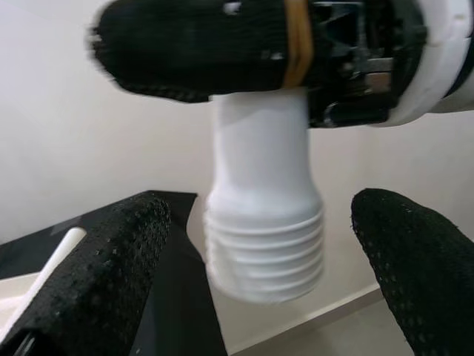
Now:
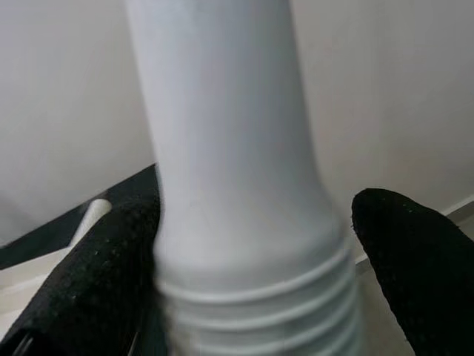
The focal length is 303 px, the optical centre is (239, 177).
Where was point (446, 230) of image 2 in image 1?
on the gripper
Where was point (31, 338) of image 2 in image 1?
on the gripper
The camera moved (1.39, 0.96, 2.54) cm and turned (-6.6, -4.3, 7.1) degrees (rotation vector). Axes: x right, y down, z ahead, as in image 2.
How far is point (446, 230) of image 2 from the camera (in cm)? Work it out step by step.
Match in image 1: it moves with the camera, so can't triangulate
Estimated depth ≈ 7.1 cm
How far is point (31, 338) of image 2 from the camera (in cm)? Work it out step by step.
Match in image 1: it moves with the camera, so can't triangulate
Estimated depth ≈ 5.2 cm
